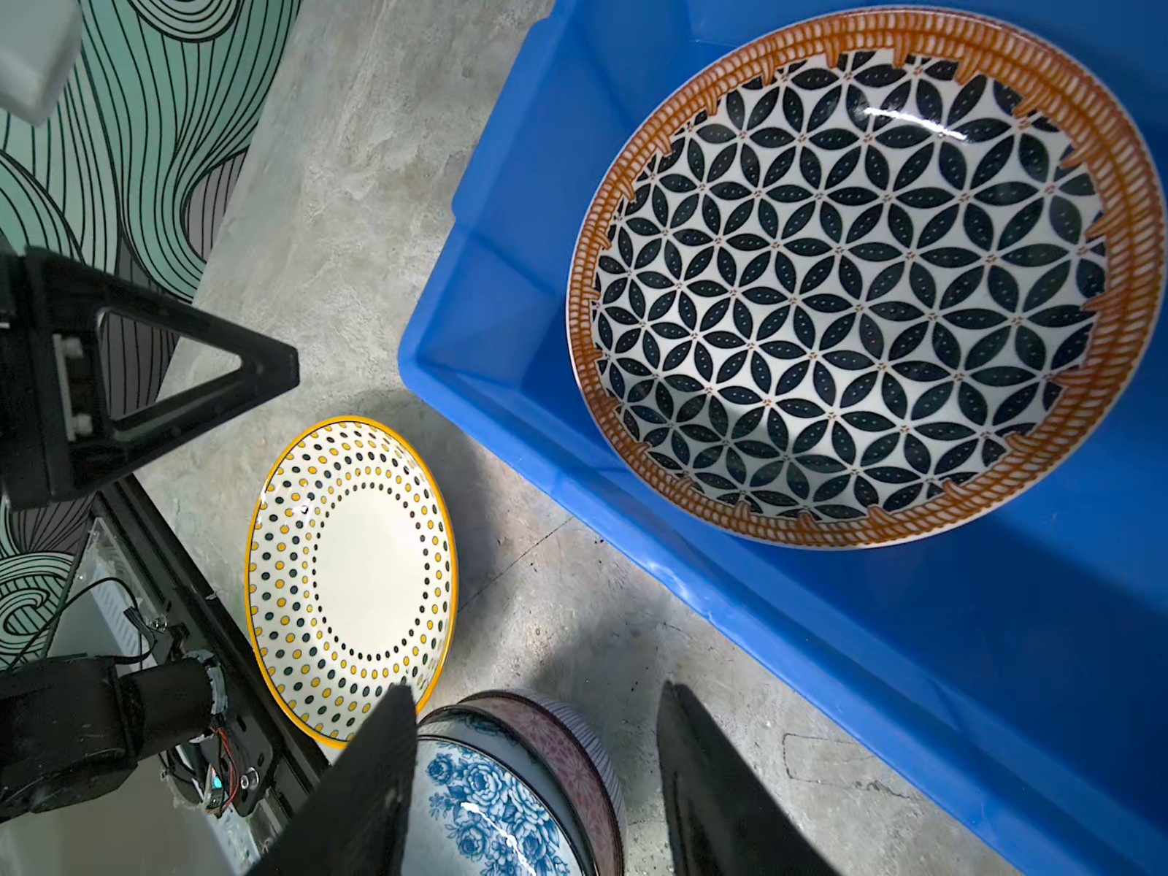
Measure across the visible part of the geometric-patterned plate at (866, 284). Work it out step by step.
Physical span ≈ 19.7 cm
Edges: (741, 49), (994, 506)
Span in pixels = √((994 − 741)² + (506 − 49)²) = 522 px
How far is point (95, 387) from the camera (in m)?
0.146
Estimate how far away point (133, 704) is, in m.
0.374
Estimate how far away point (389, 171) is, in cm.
40.0
